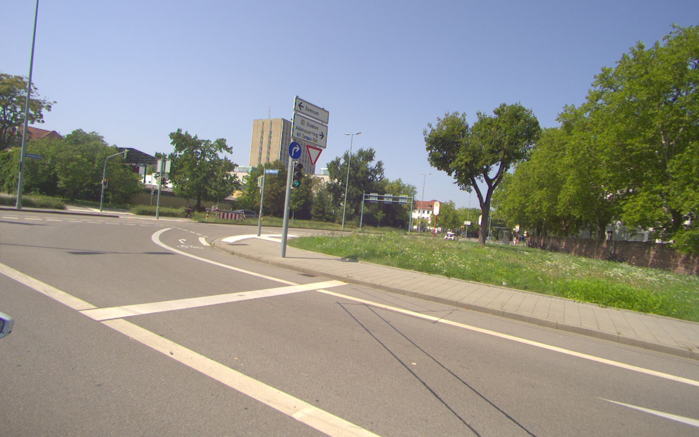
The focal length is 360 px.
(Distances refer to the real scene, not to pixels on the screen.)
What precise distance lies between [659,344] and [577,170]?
31109 millimetres

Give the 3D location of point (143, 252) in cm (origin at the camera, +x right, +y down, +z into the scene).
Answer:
(-606, 69, 1048)

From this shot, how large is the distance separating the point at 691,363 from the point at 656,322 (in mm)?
2565

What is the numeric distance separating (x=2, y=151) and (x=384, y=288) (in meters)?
61.7

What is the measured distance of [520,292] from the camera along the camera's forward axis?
10132 mm

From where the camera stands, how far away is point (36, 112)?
56.1 meters

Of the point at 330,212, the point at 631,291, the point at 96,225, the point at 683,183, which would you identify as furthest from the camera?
the point at 330,212

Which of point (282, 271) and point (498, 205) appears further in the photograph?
point (498, 205)

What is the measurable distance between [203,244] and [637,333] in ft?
45.1

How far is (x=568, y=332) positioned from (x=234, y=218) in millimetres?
29413

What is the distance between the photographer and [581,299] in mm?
9517

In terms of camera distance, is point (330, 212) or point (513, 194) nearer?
point (513, 194)

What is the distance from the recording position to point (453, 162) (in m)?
25.0

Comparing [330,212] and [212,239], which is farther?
[330,212]

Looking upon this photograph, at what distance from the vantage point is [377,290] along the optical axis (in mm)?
8980

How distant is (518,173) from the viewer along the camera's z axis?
175ft

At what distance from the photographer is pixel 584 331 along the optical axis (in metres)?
6.96

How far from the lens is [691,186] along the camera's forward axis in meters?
23.2

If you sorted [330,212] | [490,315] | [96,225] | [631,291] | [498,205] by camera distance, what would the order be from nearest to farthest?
[490,315]
[631,291]
[96,225]
[498,205]
[330,212]

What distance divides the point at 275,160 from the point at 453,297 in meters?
65.5

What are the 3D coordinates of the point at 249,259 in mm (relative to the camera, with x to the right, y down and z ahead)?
(-3370, 1007, 11936)

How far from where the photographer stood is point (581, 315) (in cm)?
795

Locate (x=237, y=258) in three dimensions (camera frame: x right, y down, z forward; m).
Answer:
(-3.70, 0.95, 11.74)
